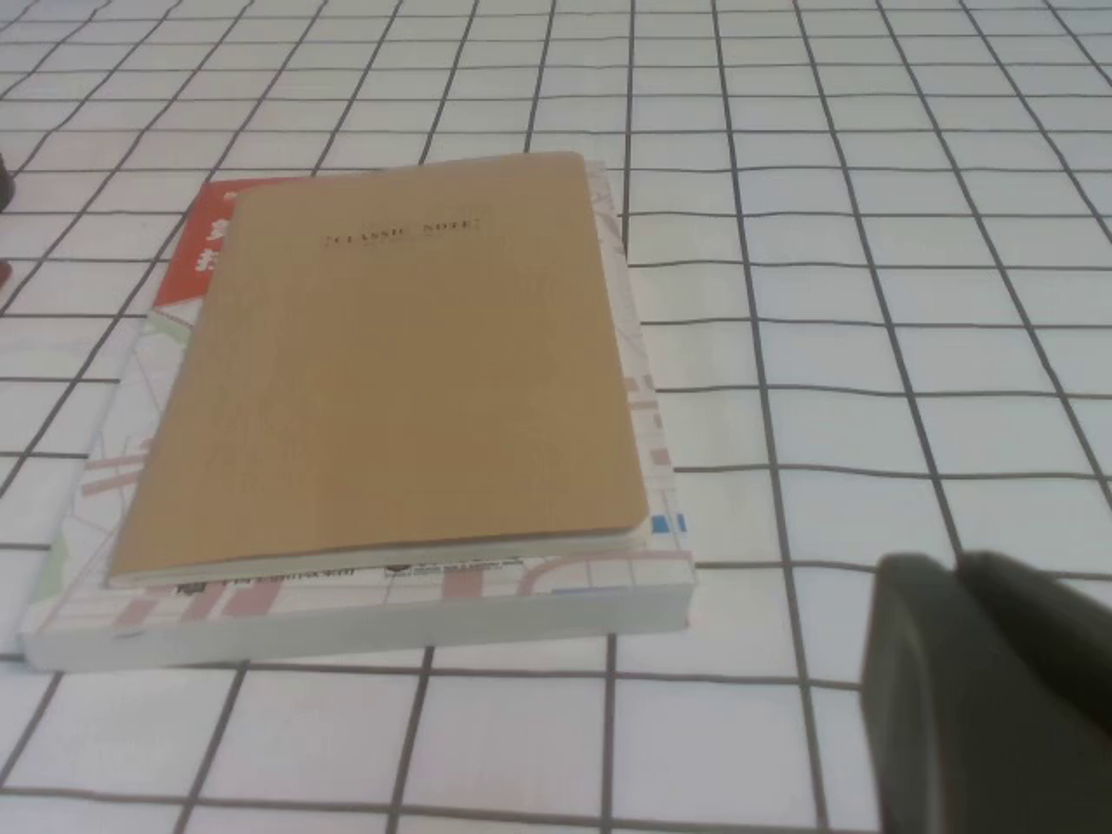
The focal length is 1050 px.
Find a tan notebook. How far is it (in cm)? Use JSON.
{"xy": [400, 391], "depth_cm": 32.8}
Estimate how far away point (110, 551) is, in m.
0.292
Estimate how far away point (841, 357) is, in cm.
37.6
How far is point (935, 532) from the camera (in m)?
0.309
